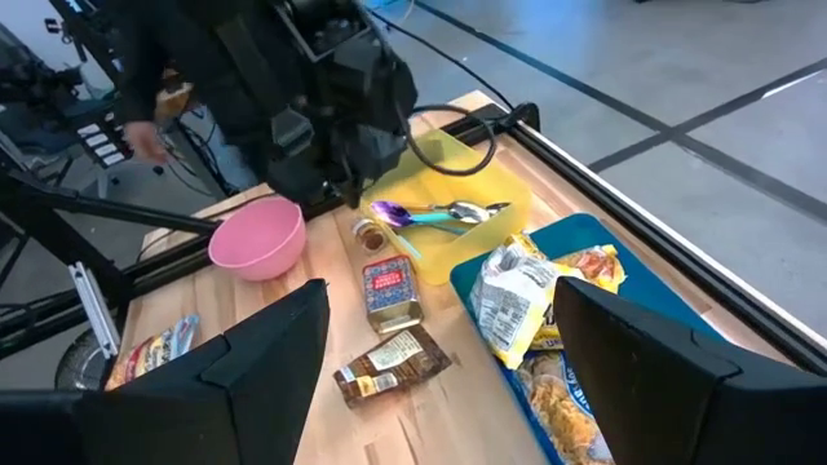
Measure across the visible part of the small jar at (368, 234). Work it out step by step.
Real span ≈ 5.2 cm
Edges: (359, 221), (379, 250)
Apparent span = sqrt((379 - 359)^2 + (250 - 221)^2) = 35 px
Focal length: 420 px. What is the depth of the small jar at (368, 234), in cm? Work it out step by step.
Distance from the camera = focal length * real span / apparent span = 420 * 5.2 / 35 = 62.4 cm
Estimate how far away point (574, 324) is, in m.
0.108
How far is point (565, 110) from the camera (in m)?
2.249
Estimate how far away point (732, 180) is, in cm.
161.3
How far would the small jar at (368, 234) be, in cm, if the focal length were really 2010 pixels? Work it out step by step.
Distance from the camera = focal length * real span / apparent span = 2010 * 5.2 / 35 = 298.6 cm
